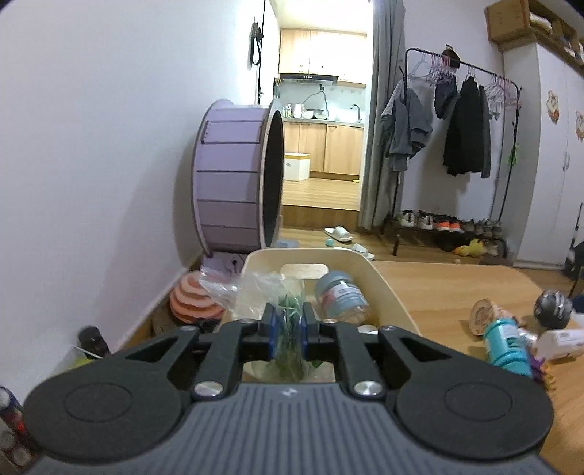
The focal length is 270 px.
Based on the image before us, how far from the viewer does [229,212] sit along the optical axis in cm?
102.5

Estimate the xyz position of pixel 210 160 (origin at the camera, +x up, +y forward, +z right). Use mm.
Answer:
(321, 971, -299)

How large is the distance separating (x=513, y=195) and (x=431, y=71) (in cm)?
115.5

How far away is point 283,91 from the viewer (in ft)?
11.201

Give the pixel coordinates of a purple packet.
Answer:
[540,365]

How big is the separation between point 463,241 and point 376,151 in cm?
98.6

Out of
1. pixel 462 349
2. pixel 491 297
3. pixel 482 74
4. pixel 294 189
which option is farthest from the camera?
pixel 294 189

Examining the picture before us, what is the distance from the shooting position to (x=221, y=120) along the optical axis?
100.0 centimetres

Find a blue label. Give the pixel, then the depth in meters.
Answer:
(339,296), 0.277 meters

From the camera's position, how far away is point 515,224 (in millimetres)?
1577

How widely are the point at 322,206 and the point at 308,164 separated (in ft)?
4.455

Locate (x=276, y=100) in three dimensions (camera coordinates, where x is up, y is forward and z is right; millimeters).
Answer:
(656, 1118, -57)

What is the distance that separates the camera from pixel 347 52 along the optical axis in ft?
9.676

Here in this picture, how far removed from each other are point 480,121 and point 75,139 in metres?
2.020

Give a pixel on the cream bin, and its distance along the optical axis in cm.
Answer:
(387, 289), 24.4 cm

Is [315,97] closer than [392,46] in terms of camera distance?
No

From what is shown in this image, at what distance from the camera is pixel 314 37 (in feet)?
9.674

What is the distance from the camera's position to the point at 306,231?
83.20 inches

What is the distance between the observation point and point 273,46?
268.1 centimetres

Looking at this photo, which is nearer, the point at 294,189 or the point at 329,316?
the point at 329,316
